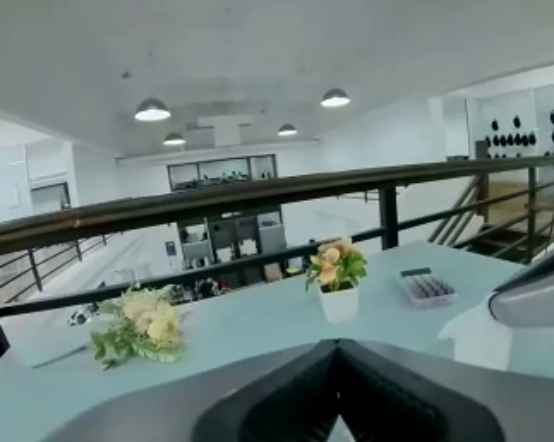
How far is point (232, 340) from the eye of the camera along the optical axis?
442 mm

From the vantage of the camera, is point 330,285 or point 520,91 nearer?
point 330,285

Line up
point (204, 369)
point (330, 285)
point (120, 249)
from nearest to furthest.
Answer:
point (204, 369) < point (330, 285) < point (120, 249)

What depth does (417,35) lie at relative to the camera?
2.981 metres

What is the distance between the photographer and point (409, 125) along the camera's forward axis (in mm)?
4102

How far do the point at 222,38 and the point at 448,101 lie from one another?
402.3 cm

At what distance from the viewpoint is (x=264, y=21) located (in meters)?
3.233

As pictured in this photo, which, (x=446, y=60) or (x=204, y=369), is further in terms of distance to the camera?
(x=446, y=60)

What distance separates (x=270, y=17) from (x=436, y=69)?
2570mm

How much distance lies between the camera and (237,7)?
2.887 metres

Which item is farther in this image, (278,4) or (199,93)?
(199,93)

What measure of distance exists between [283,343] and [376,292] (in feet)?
0.770

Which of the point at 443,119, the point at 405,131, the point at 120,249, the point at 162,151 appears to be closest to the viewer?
the point at 443,119

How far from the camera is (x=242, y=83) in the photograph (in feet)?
16.593

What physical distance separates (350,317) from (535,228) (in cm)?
200.7

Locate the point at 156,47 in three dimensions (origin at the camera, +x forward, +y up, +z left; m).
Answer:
(3.406, 2.562, 1.914)

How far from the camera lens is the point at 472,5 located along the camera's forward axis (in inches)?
81.55

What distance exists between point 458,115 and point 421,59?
1.506 m

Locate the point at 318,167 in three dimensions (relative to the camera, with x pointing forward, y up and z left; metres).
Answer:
(6.731, 1.442, -1.069)

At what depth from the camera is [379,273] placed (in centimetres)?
60.8

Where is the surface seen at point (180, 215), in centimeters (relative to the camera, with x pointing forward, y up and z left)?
(68.4, 1.4, 25.3)

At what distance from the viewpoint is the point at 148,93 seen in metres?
4.694

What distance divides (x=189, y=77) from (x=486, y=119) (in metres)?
5.818
